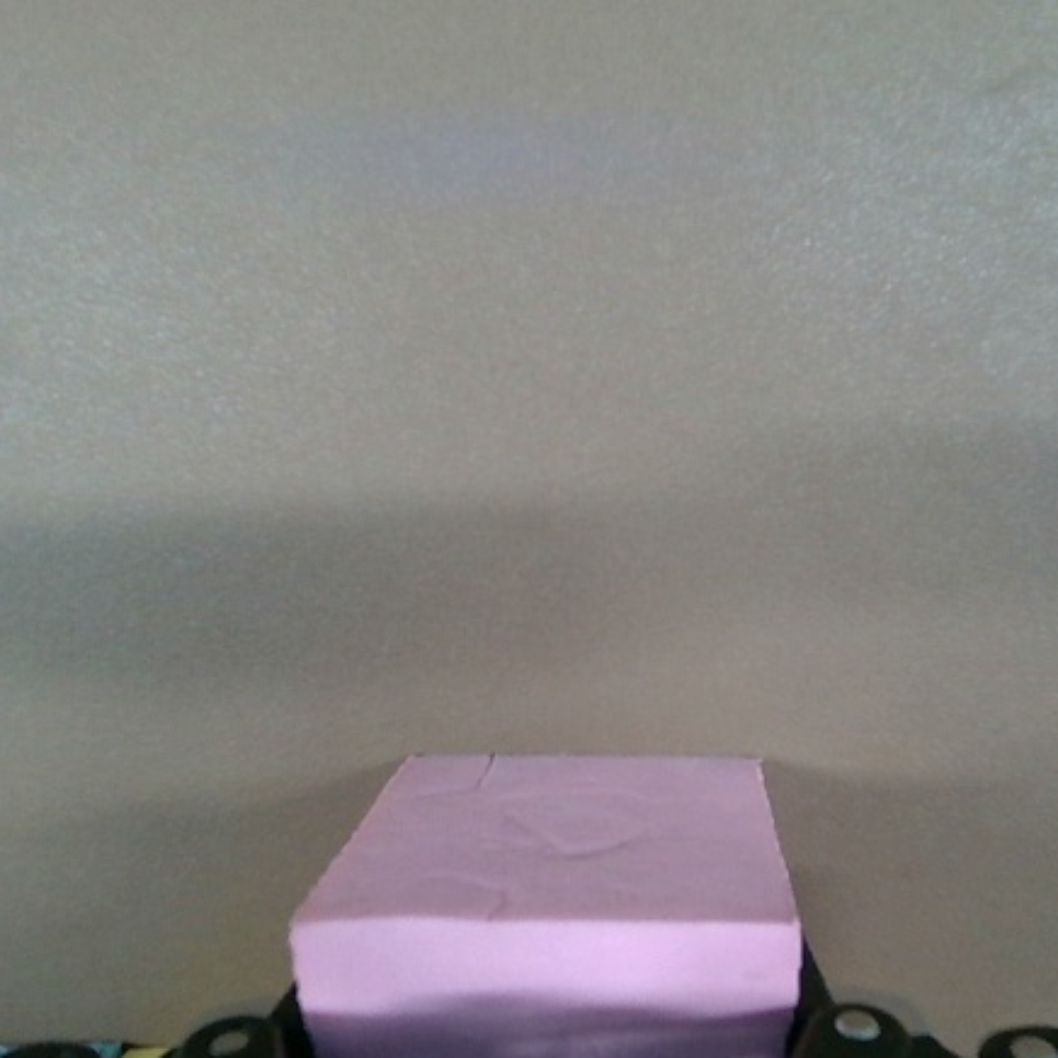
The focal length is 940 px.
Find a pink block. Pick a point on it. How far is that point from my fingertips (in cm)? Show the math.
Where the fingertips would meet: pixel (572, 928), depth ≈ 16.4 cm
Pink block: pixel (549, 945), depth ≈ 10.7 cm
Ahead = object depth - fingertip depth = 10.7 - 16.4 = -5.7 cm
Right of the fingertips ≈ 0.1 cm
Down from the fingertips ≈ -1.9 cm
Straight-line distance = √(ahead² + right² + down²) = √((-5.7)² + 0.1² + (-1.9)²) = 6.0 cm
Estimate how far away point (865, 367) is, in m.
0.15
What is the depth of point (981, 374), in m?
0.15
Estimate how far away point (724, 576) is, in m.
0.16
